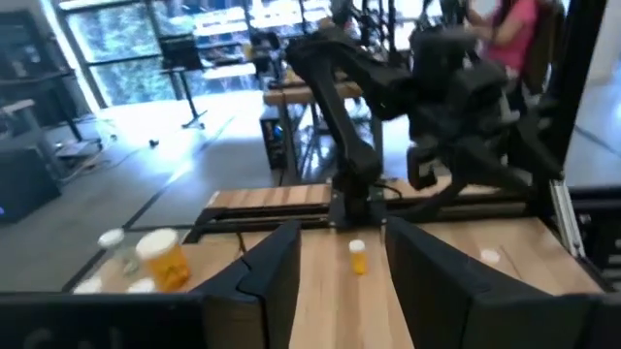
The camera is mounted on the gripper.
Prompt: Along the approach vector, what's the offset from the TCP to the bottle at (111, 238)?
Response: 24.5 centimeters

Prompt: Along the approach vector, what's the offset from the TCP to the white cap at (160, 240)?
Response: 22.4 centimeters

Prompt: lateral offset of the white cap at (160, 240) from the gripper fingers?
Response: left by 19.2 centimeters

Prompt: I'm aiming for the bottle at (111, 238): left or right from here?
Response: left

